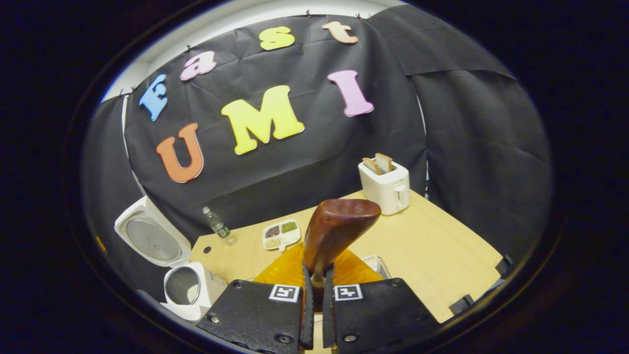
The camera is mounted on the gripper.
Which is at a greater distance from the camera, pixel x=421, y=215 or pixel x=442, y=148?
Probably pixel x=442, y=148.

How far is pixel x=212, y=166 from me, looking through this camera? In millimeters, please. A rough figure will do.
683 mm, roughly.

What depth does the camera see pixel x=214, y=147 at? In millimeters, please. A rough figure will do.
It's about 662 mm away.

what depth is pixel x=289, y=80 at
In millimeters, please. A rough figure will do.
638 mm from the camera.

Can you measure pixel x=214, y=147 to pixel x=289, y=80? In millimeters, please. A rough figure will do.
Roughly 542 mm.

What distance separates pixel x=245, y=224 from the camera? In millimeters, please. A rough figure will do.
Roughly 801 mm.

